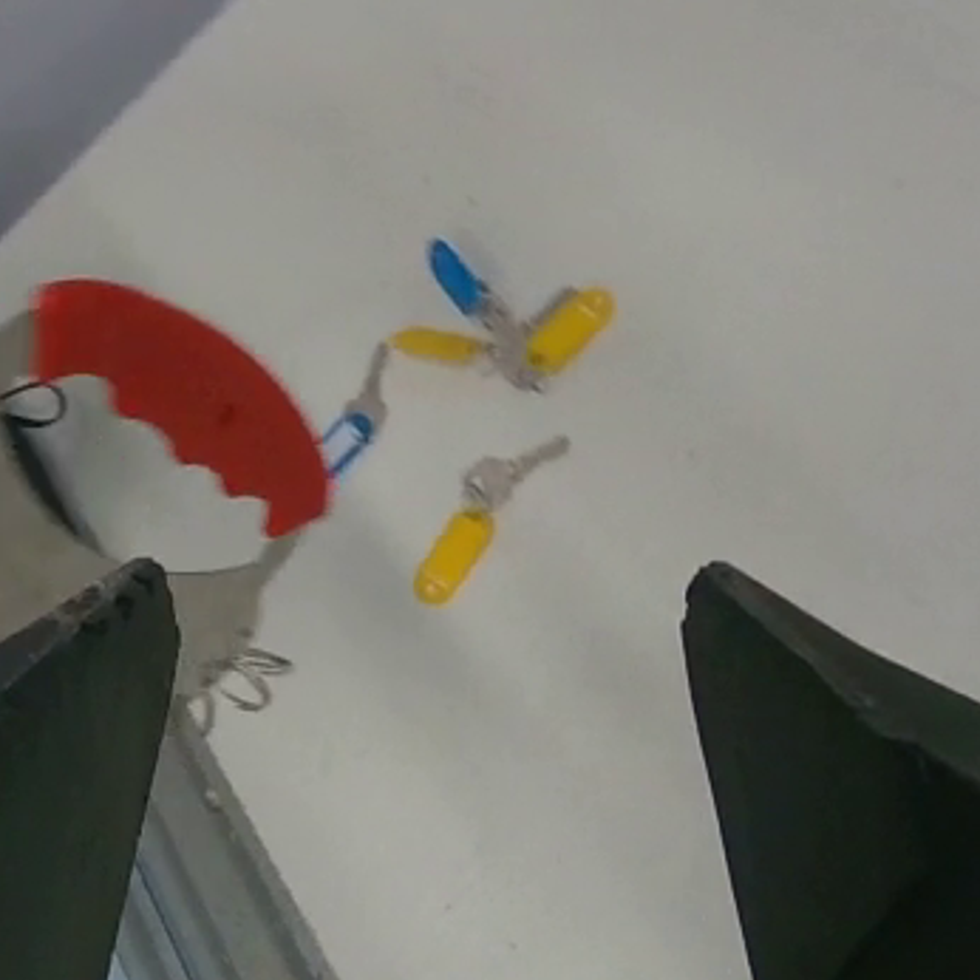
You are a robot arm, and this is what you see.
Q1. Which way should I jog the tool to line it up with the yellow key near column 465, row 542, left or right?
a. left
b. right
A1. b.

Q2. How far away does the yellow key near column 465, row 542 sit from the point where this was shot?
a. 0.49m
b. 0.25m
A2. a.

